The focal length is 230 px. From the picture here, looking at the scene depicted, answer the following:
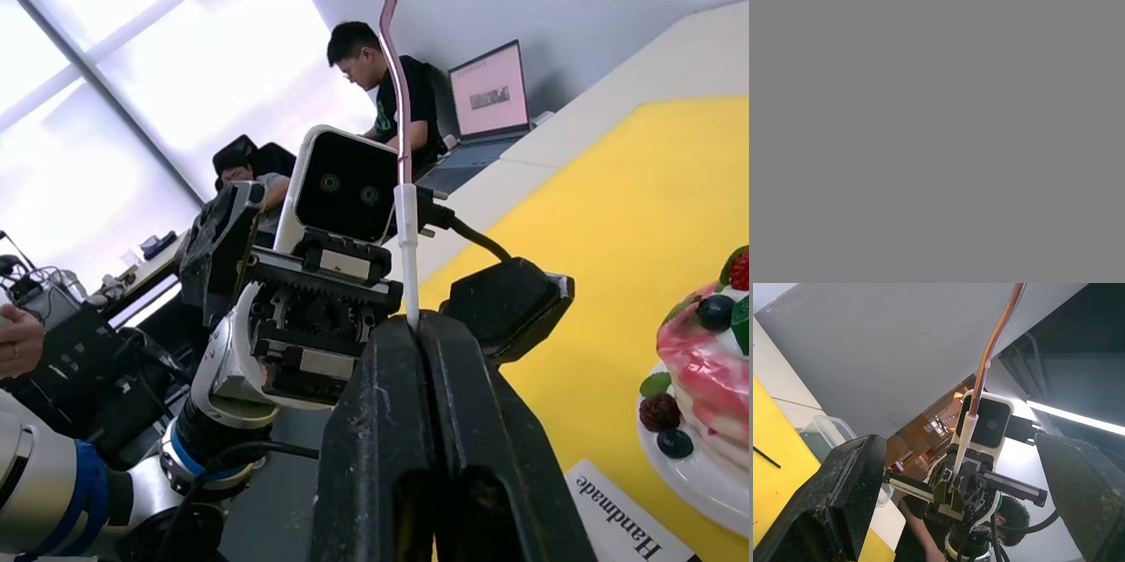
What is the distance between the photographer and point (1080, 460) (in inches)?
2.82

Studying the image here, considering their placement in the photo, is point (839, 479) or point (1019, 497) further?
point (1019, 497)

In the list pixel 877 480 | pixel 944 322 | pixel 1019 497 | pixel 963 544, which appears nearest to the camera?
pixel 877 480

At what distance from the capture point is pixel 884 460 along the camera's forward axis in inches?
3.90

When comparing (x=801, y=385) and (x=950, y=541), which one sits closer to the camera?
(x=950, y=541)

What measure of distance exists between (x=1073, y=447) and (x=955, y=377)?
0.83 metres

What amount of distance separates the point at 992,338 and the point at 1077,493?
0.06 meters

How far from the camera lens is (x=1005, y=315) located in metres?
0.09

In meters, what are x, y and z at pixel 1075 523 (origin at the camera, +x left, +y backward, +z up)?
(-0.044, -0.073, -0.033)

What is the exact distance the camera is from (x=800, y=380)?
659 millimetres

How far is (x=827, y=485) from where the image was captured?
62mm

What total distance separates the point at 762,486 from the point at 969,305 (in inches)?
31.02

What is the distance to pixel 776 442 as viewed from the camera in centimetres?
32.4

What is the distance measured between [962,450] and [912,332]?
2.469 feet

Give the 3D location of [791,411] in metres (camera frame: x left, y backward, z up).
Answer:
(0.310, -0.475, 0.020)

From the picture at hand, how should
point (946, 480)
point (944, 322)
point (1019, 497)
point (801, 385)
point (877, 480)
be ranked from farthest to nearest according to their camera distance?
point (944, 322)
point (801, 385)
point (1019, 497)
point (946, 480)
point (877, 480)

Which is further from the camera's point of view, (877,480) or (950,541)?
(950,541)

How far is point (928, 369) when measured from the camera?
2.775 feet

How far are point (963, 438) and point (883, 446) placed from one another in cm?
3.7

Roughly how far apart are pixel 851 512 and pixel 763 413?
1.233 feet

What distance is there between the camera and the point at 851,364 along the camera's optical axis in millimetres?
757

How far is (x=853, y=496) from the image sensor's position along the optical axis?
64mm

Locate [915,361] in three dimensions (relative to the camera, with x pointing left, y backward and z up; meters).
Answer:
(0.087, -0.818, 0.215)
